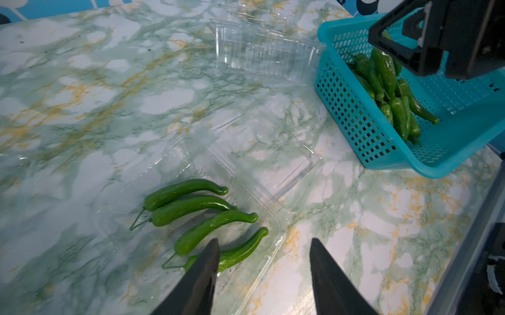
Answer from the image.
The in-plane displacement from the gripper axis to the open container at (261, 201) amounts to 0.2 cm right and 9.5 cm down.
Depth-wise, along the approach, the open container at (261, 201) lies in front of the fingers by 13.6 cm.
